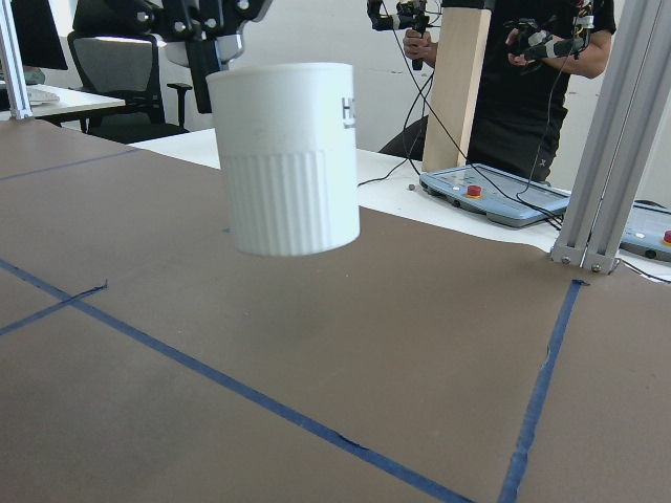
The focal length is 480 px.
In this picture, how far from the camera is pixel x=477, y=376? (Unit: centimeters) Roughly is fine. 39
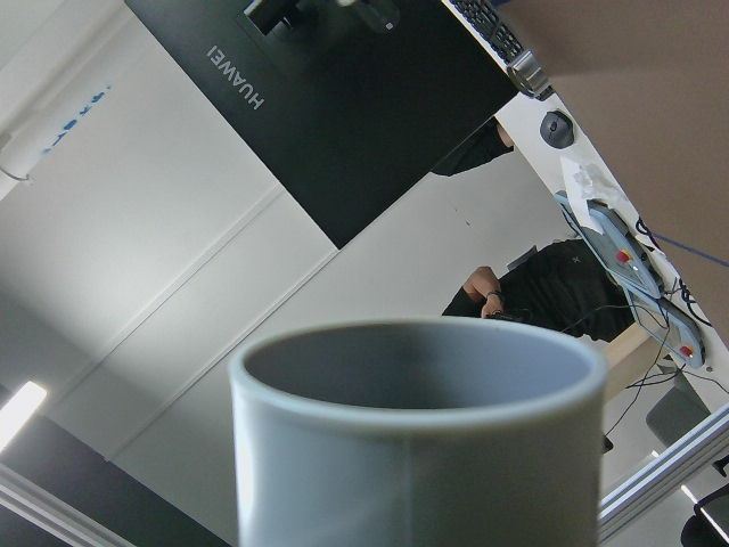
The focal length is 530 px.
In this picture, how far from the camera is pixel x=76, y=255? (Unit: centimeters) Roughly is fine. 269
